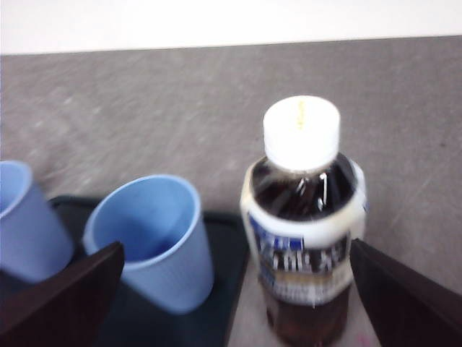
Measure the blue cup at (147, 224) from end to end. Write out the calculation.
Actual span ≈ 11.3 cm
Edges: (109, 195), (213, 276)
Apparent span = √((213 − 109)² + (276 − 195)²) = 132 px
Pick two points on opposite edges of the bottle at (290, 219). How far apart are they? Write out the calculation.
Actual span ≈ 5.7 cm
Edges: (243, 216), (364, 225)
Apparent span = √((364 − 243)² + (225 − 216)²) = 121 px
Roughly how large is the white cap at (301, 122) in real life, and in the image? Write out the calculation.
Actual span ≈ 3.2 cm
Edges: (301, 95), (301, 170)
Apparent span = 170 − 95 = 75 px
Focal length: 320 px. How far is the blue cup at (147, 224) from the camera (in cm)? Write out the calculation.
Distance from the camera = focal length × actual span ÷ apparent span = 320 × 11.3 ÷ 132 = 27.4 cm
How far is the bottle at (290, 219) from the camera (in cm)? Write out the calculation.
Distance from the camera = focal length × actual span ÷ apparent span = 320 × 5.7 ÷ 121 = 15.1 cm
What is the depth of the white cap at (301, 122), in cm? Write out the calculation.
Distance from the camera = focal length × actual span ÷ apparent span = 320 × 3.2 ÷ 75 = 13.7 cm
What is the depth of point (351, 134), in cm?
42.1
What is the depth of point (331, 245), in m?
0.147
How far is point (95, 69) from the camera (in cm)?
64.5
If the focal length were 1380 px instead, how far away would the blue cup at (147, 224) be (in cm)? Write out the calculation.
Distance from the camera = focal length × actual span ÷ apparent span = 1380 × 11.3 ÷ 132 = 118.1 cm
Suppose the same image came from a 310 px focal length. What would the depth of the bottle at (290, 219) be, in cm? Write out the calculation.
Distance from the camera = focal length × actual span ÷ apparent span = 310 × 5.7 ÷ 121 = 14.6 cm
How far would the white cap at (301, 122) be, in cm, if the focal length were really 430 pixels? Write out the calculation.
Distance from the camera = focal length × actual span ÷ apparent span = 430 × 3.2 ÷ 75 = 18.3 cm
